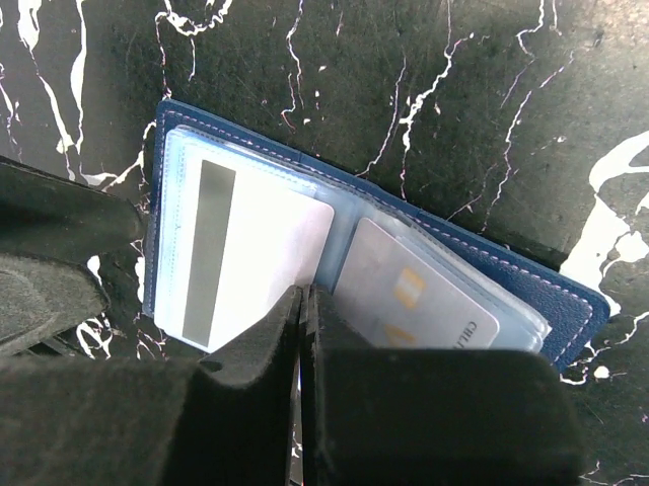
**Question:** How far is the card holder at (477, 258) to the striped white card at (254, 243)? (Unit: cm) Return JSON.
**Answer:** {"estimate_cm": 7.6}

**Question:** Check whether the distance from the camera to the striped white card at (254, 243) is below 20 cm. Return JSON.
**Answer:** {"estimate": true}

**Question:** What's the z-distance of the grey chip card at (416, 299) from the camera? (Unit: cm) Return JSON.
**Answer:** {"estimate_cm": 11.9}

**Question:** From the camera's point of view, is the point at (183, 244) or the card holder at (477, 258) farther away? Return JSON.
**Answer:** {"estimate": "point at (183, 244)"}

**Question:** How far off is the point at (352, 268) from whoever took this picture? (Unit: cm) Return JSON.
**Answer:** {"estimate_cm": 13.2}

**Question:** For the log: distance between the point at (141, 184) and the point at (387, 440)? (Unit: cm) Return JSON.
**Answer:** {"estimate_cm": 16.7}

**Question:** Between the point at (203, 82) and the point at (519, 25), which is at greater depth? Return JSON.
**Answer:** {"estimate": "point at (203, 82)"}

